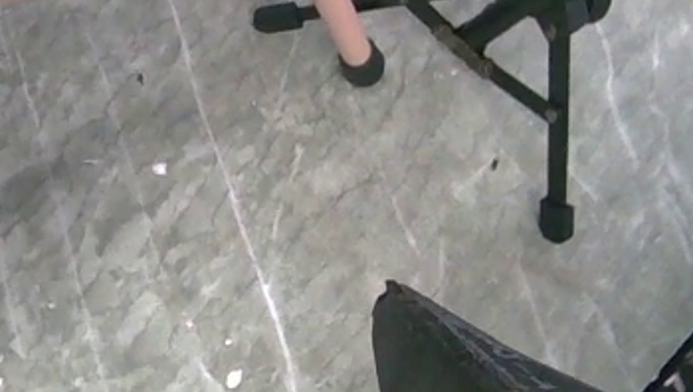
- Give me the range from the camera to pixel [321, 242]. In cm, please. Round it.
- About 39 cm
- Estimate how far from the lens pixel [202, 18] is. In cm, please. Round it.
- About 39 cm
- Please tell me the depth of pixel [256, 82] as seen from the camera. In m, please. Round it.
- About 0.40 m
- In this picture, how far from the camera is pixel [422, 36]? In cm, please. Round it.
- About 44 cm
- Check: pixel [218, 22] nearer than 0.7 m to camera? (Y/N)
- Y
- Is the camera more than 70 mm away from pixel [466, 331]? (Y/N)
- Y
